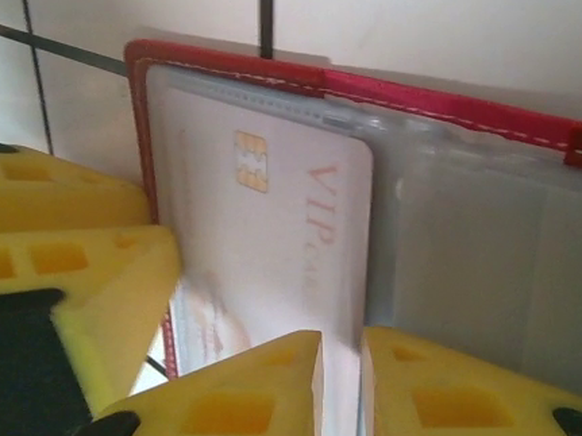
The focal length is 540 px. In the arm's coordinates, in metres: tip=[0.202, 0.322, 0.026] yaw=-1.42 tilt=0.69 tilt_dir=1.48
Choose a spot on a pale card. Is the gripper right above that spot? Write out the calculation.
Pale card: at (292, 236)
Where the gripper would land: (369, 333)
Gap right in the image ≈ -0.018 m
Gap up in the image ≈ 0.015 m
Image right, in the arm's axes = (cos(yaw), sin(yaw)) = (cos(-1.42), sin(-1.42)) = (0.150, -0.989)
Image up, in the arm's axes = (-sin(yaw), cos(yaw)) = (0.989, 0.150)
Move = gap right × image right + gap up × image up = -0.018 × (0.150, -0.989) + 0.015 × (0.989, 0.150) = (0.012, 0.020) m
Goal = tip + move = (0.202, 0.322) + (0.012, 0.020) = (0.214, 0.342) m
Length of the move = √(0.012² + 0.020²) = 0.023 m
Lined up (within 0.02 m)? 0.023 ≥ 0.02, so no
